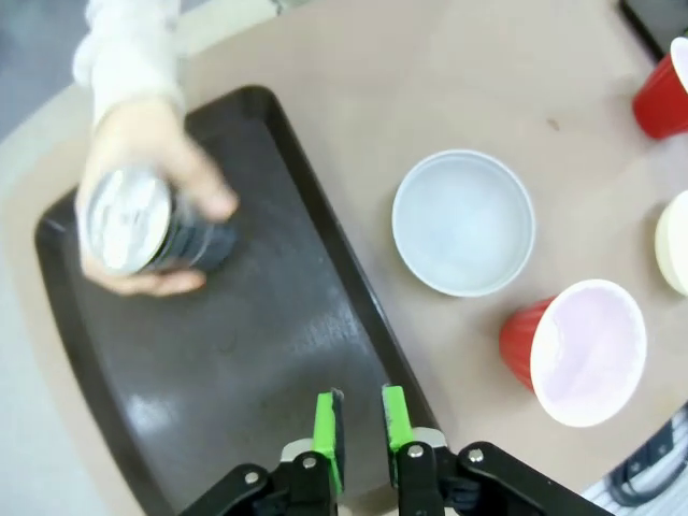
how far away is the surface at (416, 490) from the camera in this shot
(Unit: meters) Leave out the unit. 0.083
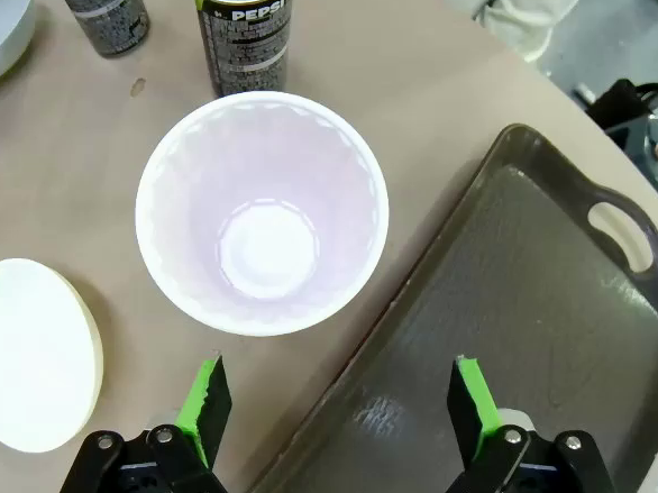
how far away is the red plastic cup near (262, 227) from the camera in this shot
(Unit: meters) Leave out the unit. 0.247
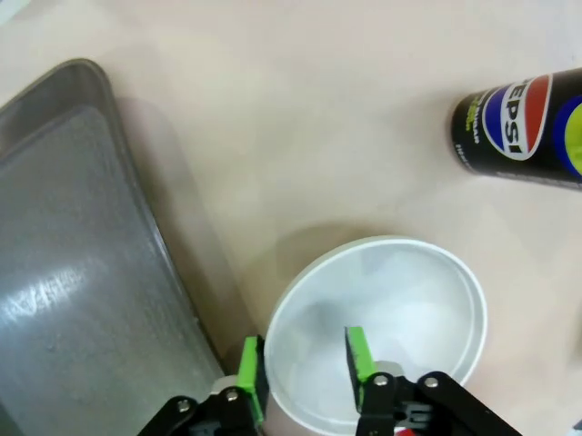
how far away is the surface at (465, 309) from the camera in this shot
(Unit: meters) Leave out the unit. 0.165
